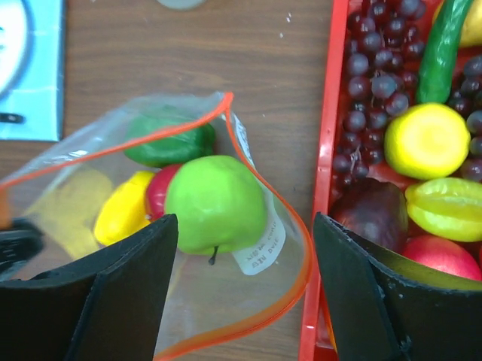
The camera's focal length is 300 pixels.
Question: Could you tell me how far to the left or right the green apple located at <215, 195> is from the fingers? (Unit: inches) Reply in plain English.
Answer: 0.8 in to the left, approximately.

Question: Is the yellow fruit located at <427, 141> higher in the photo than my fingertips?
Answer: Yes.

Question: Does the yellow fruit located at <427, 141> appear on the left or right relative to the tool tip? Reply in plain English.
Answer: For the yellow fruit located at <427, 141>, it's right.

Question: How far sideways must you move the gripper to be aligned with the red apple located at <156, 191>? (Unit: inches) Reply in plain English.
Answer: Maybe 3.2 in to the left.

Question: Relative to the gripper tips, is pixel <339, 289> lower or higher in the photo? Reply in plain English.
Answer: In the photo, pixel <339, 289> appears lower than the gripper tips.

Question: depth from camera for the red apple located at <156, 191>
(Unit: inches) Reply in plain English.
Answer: About 10.5 in.

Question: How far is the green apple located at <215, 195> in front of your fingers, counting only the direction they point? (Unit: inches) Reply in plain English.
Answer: 1.5 in from the fingertips.

